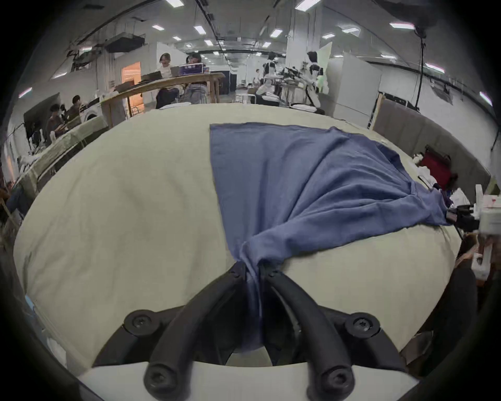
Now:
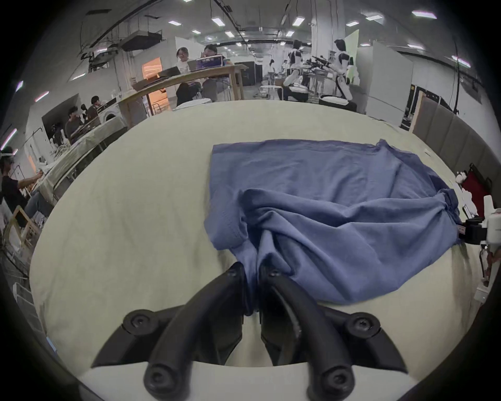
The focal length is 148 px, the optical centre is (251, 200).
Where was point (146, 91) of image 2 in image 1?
[128, 93]
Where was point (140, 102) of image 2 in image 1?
[121, 104]
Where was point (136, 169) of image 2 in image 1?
[143, 140]
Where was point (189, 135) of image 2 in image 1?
[184, 122]
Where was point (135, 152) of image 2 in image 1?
[136, 133]
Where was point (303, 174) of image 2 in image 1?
[272, 136]
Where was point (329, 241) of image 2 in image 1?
[290, 158]
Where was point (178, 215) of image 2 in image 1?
[191, 154]
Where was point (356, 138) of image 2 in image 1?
[313, 127]
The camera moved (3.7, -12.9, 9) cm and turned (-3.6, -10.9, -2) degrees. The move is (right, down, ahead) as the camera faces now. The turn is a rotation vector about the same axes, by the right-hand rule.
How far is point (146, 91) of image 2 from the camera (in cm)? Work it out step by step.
Match in image 1: (128, 93)
Lens distortion: too large to triangulate
Depth by eye ≈ 113.0 cm
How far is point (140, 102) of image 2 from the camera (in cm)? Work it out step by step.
Match in image 1: (121, 104)
Lens distortion: too large to triangulate
Depth by eye ≈ 157.2 cm
